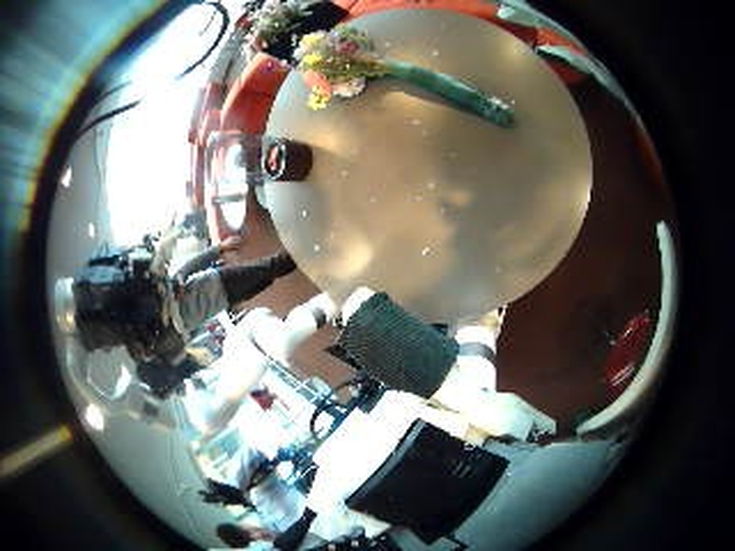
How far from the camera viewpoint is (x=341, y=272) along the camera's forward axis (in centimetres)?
48.1

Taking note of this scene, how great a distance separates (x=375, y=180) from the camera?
34.0 centimetres

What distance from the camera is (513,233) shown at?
0.762 ft

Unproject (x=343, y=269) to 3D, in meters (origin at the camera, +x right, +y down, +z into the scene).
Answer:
(-0.050, -0.005, 0.473)

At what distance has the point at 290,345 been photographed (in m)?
0.418

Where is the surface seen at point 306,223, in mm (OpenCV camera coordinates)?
(-164, -143, 496)

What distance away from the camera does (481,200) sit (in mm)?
247

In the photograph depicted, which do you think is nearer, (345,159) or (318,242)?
(345,159)

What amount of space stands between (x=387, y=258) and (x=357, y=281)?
11.4 cm

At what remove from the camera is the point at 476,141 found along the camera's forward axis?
21.2cm

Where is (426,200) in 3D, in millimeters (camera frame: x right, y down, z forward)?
(121, -133, 301)

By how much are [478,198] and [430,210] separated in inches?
3.55

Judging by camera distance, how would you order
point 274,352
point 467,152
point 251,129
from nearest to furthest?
point 467,152, point 274,352, point 251,129

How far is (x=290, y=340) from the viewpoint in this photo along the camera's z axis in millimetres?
421

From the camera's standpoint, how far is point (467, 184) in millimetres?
250

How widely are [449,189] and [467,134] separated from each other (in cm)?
10.8

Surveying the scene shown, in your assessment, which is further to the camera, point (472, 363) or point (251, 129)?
point (251, 129)

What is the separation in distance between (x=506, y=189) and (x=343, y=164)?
0.341 meters

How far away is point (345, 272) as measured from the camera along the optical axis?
1.547ft

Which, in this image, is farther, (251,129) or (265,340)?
(251,129)

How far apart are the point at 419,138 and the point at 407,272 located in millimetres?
270

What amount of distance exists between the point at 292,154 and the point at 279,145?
1.66 inches

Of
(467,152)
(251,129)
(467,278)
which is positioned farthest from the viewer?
(251,129)
